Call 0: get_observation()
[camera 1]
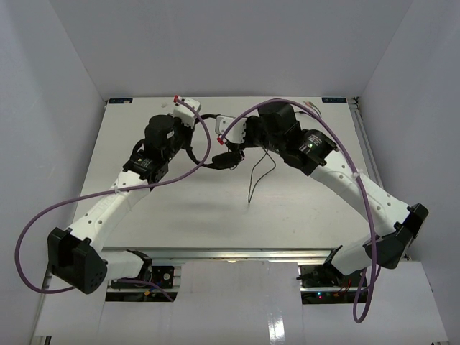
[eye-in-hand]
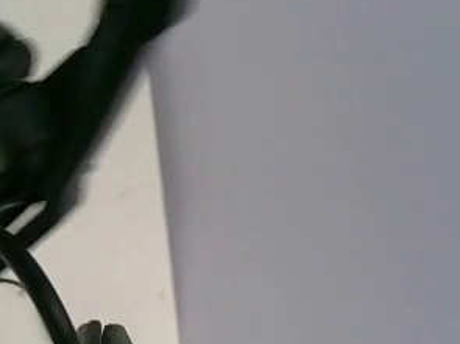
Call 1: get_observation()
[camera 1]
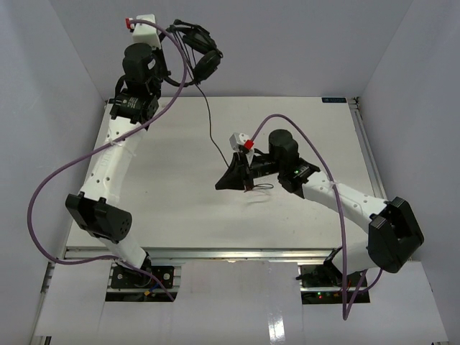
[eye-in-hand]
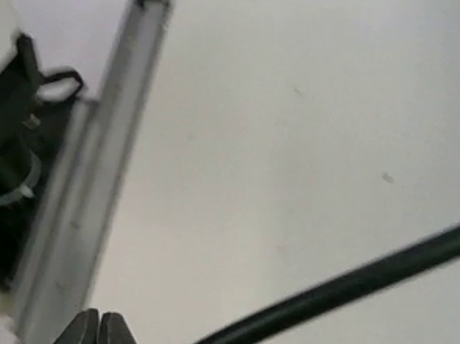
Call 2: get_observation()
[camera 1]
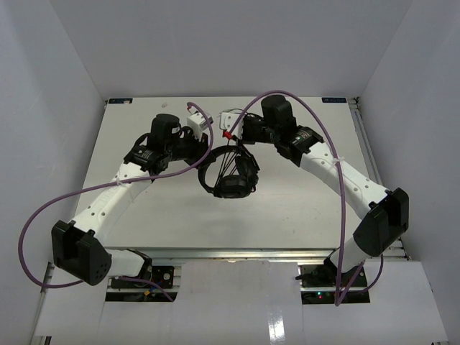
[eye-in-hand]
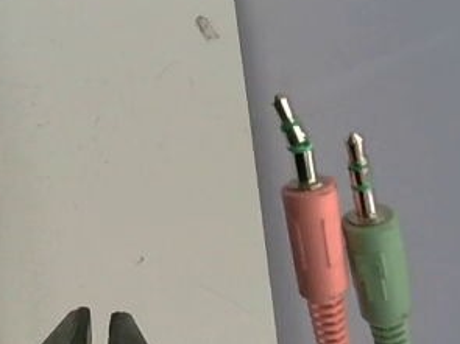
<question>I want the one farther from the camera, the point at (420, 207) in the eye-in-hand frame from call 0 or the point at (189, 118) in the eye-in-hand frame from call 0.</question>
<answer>point at (189, 118) in the eye-in-hand frame from call 0</answer>
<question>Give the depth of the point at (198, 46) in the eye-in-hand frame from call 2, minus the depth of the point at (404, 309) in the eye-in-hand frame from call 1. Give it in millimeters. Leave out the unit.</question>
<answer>221</answer>
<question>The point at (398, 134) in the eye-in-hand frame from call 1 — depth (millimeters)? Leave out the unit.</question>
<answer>527</answer>
